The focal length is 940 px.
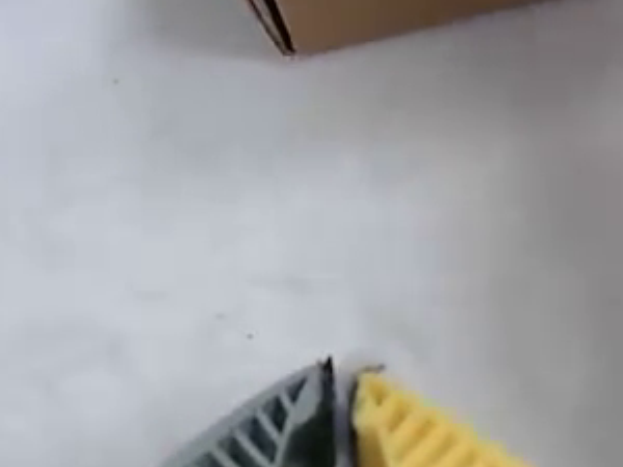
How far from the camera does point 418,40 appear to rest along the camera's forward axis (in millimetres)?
206

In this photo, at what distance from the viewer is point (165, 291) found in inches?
7.49

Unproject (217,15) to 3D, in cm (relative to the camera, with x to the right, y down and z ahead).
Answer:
(-2.1, -5.0, 21.8)

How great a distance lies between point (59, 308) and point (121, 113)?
0.046m

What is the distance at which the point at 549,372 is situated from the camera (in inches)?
6.36

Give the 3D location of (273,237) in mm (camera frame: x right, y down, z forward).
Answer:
(-8, 1, 193)

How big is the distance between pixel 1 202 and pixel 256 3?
0.070m

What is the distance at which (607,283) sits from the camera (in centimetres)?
16.6

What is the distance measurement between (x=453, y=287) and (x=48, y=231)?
8.7 centimetres

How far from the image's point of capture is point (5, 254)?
0.204m

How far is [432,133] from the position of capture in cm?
18.9

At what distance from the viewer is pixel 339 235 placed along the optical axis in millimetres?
185

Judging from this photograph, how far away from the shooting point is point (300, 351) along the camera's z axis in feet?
0.589

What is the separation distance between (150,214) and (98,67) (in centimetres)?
4.3

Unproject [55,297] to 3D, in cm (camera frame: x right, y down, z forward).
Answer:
(-5.1, 1.3, 19.6)

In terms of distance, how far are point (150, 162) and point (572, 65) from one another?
9.2 centimetres

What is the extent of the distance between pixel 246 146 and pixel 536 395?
0.081 metres

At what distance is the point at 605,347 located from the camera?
16.1 centimetres
